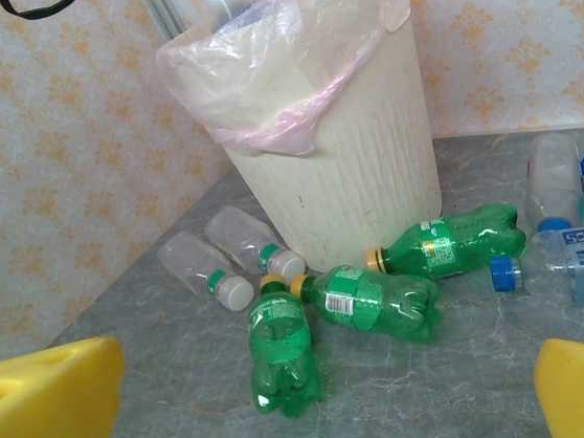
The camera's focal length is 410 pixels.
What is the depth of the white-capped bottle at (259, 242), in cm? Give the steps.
Physical size ≈ 5.9 cm
Edge pixels: (241, 264), (270, 230)
Size in the image = sqrt((270 - 241)^2 + (264 - 230)^2) = 45 px
Distance = focal length * physical size / size in the image = 410 * 5.9 / 45 = 53.8 cm
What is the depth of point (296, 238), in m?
0.486
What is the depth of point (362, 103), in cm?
36.9
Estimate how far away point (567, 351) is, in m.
0.083
